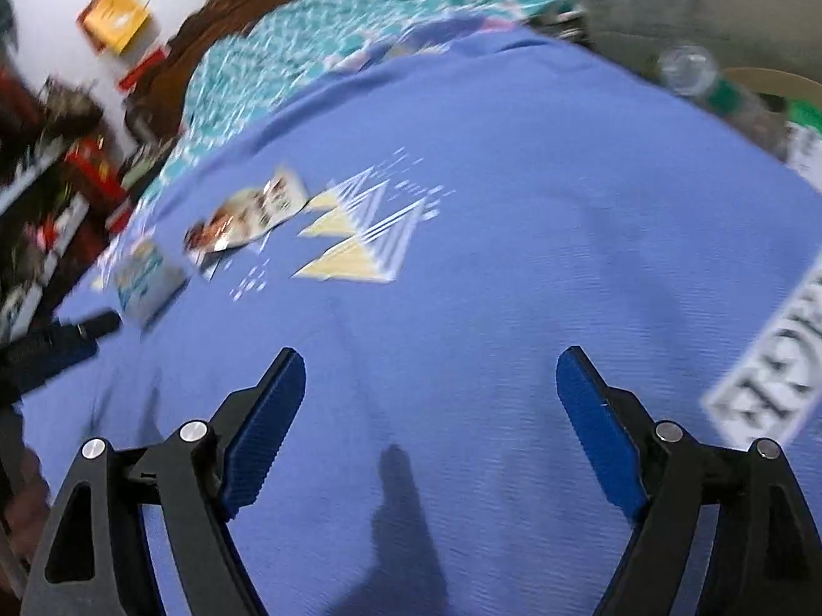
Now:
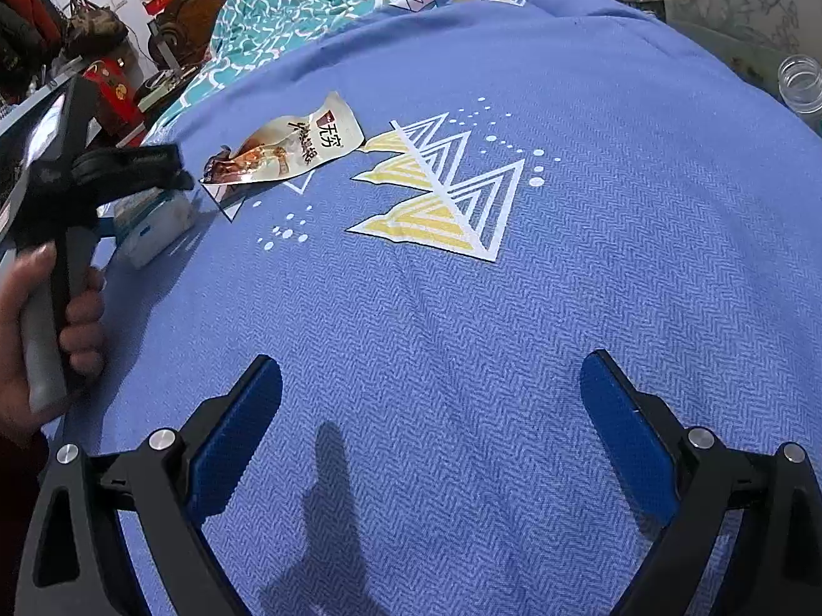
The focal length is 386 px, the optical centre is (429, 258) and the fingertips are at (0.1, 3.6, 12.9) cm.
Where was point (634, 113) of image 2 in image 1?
[520, 138]
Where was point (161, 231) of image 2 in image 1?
[157, 292]
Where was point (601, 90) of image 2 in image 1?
[497, 122]
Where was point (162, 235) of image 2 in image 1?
[157, 295]
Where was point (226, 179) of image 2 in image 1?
[203, 246]
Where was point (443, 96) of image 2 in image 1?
[372, 152]
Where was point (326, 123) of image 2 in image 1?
[278, 190]
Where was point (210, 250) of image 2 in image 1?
[194, 306]
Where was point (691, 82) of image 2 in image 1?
[577, 95]
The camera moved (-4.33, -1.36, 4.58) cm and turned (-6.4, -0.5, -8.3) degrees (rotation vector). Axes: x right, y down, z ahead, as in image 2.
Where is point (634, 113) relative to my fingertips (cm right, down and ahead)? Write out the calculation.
Same point in image 1: (520, 138)
Lens distortion: too large to triangulate
Estimated depth ~ 19.4 cm
Right of the camera ~ 12.2 cm
Down from the camera ~ -8.6 cm
Offset = (right, down, depth) - fingertips = (12.2, -8.6, 19.4) - (0.1, 3.6, 12.9) = (12.1, -12.2, 6.5) cm
If I closed now, would that point be between the fingertips? no
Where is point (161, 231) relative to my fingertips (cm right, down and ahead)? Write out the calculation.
Same point in image 1: (157, 292)
Lens distortion: too large to triangulate
Estimated depth ~ 22.8 cm
Right of the camera ~ -19.2 cm
Down from the camera ~ -1.9 cm
Offset = (right, down, depth) - fingertips = (-19.2, -1.9, 22.8) - (0.1, 3.6, 12.9) = (-19.3, -5.5, 9.9) cm
If I closed now, would that point be between the fingertips? no
